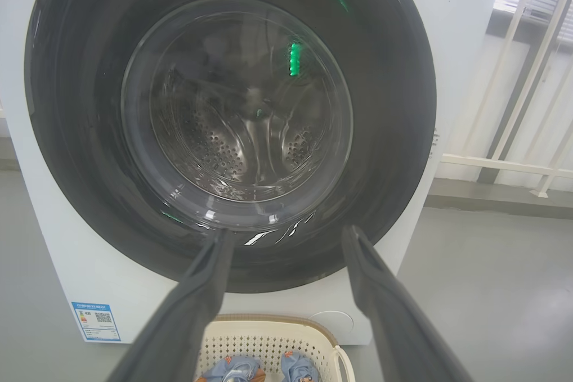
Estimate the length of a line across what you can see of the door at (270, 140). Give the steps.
True size ≈ 48.1 cm
Opposite edges: (37, 140), (431, 140)
Size in the image = 431 - 37 = 394 px
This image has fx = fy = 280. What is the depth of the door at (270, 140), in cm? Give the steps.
Distance from the camera = focal length * true size / size in the image = 280 * 48.1 / 394 = 34.2 cm
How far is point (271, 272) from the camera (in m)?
0.422
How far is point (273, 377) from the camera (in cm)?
51.7
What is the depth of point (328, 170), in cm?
41.4
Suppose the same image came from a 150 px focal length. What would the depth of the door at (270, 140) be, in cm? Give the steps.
Distance from the camera = focal length * true size / size in the image = 150 * 48.1 / 394 = 18.3 cm
